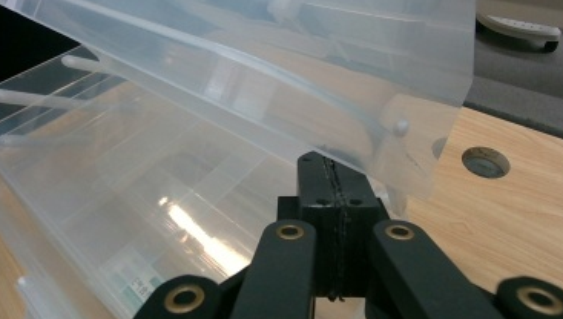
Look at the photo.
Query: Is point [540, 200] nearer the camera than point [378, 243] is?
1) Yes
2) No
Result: 2
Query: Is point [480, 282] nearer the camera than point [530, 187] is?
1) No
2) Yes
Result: 2
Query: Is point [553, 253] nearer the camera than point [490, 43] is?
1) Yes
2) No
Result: 1
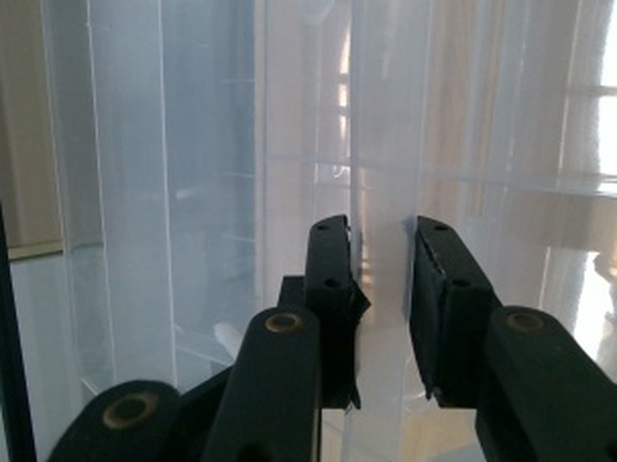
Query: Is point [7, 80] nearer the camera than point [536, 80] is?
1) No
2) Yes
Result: 1
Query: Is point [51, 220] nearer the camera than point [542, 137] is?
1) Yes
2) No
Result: 2
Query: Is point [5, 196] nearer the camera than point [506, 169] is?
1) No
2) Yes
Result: 1
